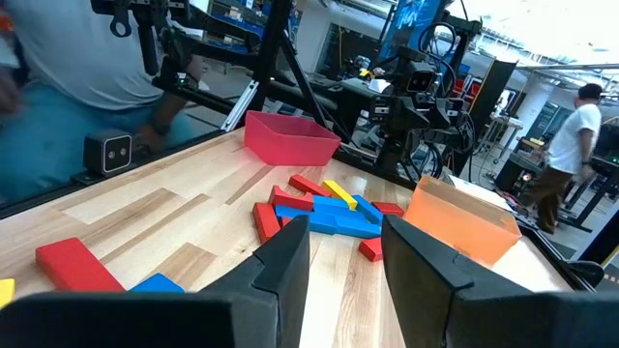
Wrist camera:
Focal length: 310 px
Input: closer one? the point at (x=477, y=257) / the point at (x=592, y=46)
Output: the point at (x=477, y=257)
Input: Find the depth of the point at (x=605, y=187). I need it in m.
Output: ~3.55 metres
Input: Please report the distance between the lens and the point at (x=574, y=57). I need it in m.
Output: ~3.82 metres
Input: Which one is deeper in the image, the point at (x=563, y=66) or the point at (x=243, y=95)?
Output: the point at (x=563, y=66)
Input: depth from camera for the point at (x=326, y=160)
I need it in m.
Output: ~0.70 metres
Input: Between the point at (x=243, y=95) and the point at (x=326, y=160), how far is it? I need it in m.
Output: ~0.25 metres
